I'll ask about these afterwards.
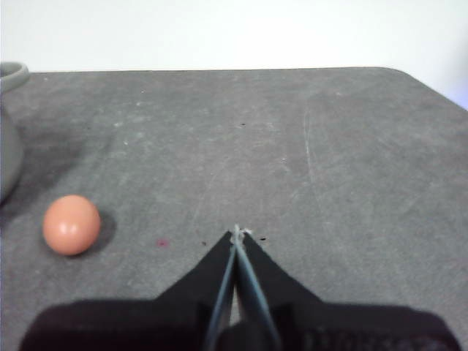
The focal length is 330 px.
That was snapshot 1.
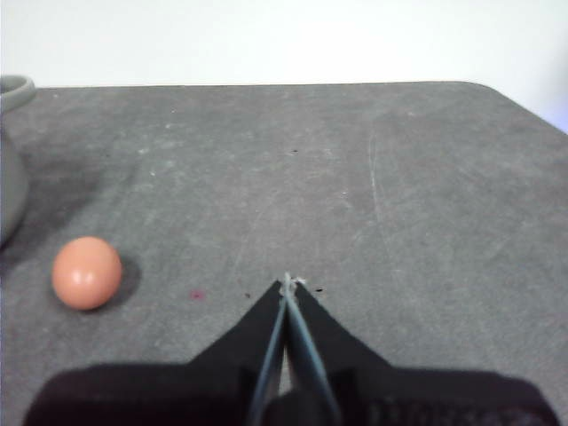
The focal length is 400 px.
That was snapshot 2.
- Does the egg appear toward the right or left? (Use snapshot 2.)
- left
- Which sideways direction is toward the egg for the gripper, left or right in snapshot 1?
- left
